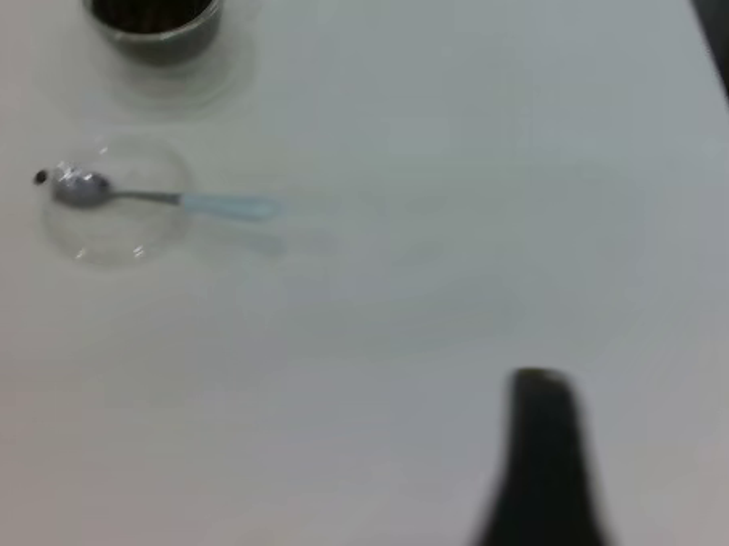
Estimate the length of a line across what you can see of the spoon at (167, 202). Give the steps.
Real size: about 13.0 cm
Opposite edges: (50, 183), (267, 219)
Apparent size = sqrt((267 - 50)^2 + (219 - 183)^2) = 220 px
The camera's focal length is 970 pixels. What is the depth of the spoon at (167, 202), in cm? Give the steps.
Distance from the camera = focal length * real size / apparent size = 970 * 13.0 / 220 = 57.3 cm
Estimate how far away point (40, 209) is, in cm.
57.8
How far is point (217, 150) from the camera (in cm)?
60.4
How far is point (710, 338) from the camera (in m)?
0.53
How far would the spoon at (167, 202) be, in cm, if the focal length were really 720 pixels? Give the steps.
Distance from the camera = focal length * real size / apparent size = 720 * 13.0 / 220 = 42.5 cm
